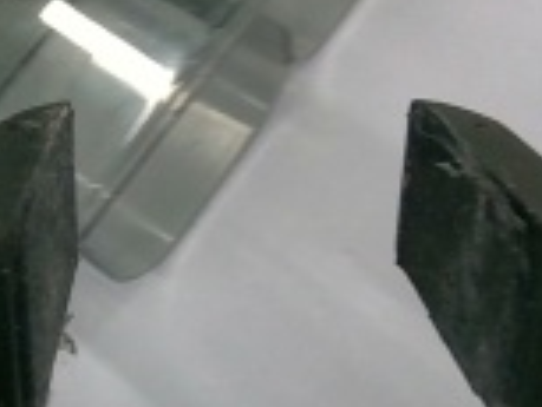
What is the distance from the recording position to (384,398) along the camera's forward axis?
157 millimetres

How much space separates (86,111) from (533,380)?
13.0 centimetres

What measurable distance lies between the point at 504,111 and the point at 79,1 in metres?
0.11

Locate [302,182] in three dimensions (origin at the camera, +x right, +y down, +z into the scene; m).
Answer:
(0.006, -0.005, 0.173)

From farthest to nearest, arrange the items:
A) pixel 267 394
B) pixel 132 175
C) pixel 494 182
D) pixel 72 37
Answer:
pixel 72 37 → pixel 267 394 → pixel 132 175 → pixel 494 182

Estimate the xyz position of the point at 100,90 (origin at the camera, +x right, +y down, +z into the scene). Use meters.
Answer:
(-0.042, -0.028, 0.183)

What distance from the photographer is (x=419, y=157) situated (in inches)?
3.97

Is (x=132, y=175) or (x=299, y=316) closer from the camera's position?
(x=132, y=175)

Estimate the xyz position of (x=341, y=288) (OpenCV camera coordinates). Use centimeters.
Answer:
(1.4, 1.7, 16.4)

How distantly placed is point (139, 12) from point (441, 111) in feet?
0.36

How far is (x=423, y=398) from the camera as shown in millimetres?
156

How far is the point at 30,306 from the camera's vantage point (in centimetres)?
7.2

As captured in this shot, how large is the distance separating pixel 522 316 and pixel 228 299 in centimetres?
9.4

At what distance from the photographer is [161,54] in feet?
0.60

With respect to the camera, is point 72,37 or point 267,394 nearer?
point 267,394

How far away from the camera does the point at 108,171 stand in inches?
5.01

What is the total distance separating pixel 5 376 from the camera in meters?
0.07

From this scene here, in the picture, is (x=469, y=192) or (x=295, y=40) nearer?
(x=469, y=192)

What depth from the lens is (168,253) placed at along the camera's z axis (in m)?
0.17

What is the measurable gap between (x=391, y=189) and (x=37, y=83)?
89 mm

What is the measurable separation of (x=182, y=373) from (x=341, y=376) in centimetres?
3.2

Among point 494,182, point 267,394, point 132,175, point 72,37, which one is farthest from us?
point 72,37

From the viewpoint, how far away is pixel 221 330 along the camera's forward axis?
164 millimetres
